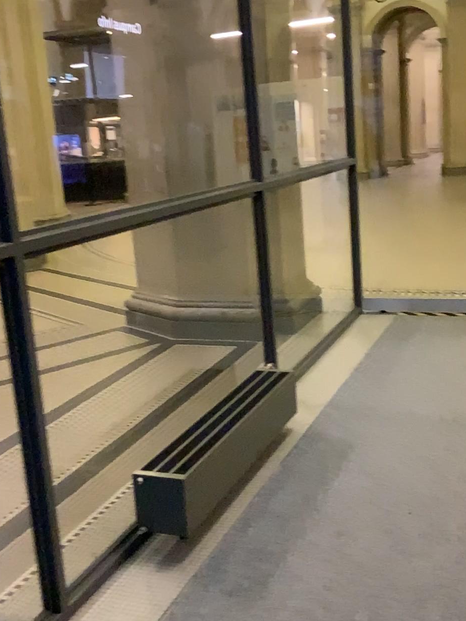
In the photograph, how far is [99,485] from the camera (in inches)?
130

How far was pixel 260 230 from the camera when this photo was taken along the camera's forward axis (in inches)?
157

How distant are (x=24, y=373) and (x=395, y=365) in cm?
267

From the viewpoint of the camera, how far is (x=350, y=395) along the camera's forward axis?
404 centimetres

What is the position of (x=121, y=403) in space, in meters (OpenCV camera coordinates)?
(-0.59, 0.49, 4.26)

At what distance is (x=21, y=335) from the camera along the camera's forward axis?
87.1 inches

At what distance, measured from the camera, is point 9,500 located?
10.6 ft

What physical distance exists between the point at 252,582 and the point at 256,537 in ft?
0.91

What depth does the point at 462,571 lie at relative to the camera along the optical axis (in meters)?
2.45

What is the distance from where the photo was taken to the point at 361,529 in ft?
9.03

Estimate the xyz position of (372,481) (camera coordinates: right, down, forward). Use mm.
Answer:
(545, 666, 3104)

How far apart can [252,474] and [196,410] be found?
354 mm

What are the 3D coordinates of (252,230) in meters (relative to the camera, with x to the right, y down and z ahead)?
(0.10, -0.40, 3.97)

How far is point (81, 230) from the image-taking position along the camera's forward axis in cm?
244

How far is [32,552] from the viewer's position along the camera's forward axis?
254 cm
